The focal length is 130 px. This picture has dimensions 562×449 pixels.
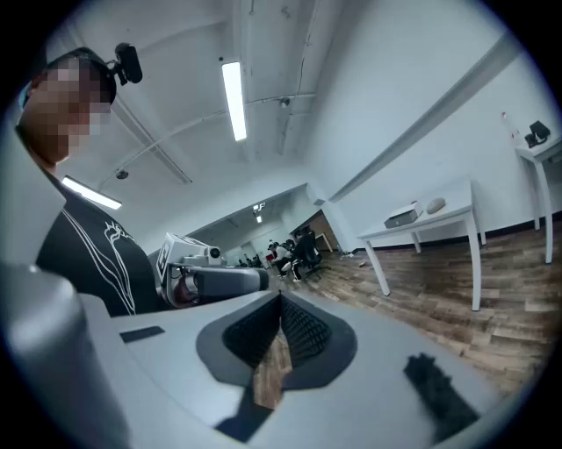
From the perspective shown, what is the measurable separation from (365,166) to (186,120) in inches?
110.29

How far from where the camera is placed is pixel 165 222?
2.444m

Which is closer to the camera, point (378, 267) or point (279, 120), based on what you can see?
point (378, 267)

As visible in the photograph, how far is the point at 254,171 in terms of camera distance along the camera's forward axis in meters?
2.960

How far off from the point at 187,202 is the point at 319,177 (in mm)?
3028

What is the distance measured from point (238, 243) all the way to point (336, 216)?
367.6 cm

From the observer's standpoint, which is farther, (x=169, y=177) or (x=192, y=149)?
(x=169, y=177)

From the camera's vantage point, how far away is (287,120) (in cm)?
216.6

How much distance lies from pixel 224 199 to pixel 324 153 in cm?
228.4

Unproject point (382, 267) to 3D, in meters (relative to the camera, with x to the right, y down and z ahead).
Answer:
(1.551, 0.668, 1.714)

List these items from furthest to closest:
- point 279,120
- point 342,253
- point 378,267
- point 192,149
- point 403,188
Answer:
point 342,253 → point 279,120 → point 192,149 → point 403,188 → point 378,267

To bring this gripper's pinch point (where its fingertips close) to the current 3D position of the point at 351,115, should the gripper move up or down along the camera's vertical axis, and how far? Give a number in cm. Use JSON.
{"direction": "up", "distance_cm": 160.6}

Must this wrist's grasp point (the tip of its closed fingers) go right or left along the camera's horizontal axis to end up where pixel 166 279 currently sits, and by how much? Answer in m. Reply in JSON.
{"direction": "left", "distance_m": 0.159}

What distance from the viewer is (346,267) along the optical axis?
2407 mm

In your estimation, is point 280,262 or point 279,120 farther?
point 280,262

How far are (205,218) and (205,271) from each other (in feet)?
9.511

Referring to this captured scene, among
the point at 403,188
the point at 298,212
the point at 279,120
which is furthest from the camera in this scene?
the point at 298,212

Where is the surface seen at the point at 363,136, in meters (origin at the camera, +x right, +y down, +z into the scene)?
(1.133, -1.214, 1.468)

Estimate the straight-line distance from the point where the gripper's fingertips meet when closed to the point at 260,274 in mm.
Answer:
32

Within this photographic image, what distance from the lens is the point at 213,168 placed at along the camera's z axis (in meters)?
2.833

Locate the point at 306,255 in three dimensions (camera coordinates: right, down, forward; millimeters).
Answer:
(481, 638, 2596)

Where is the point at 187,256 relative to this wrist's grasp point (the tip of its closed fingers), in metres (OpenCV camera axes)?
(-0.135, -0.004, 0.065)

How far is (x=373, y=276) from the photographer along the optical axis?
162.7 cm

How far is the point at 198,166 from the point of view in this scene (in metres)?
2.516

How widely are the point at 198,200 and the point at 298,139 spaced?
2.707m

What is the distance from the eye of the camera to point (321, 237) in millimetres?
4222

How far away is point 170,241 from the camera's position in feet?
0.536
